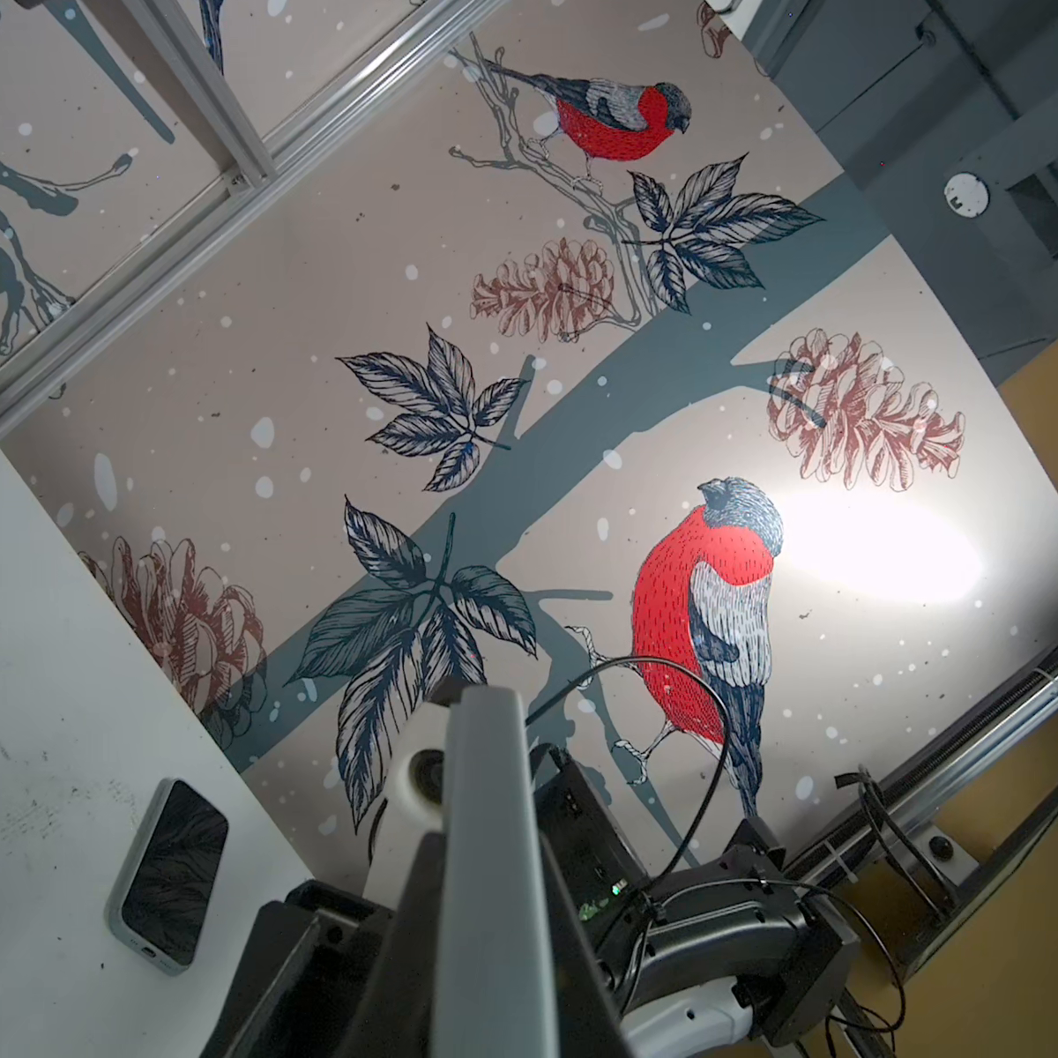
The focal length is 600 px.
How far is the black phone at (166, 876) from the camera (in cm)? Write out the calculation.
Real size: about 14.1 cm
Opposite edges: (144, 956), (192, 788)
Size in the image = sqrt((192 - 144)^2 + (956 - 788)^2) = 175 px
Depth = focal length * real size / size in the image = 600 * 14.1 / 175 = 48.3 cm
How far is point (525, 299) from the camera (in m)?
0.697
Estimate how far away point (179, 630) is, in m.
0.728
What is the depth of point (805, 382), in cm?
68.3
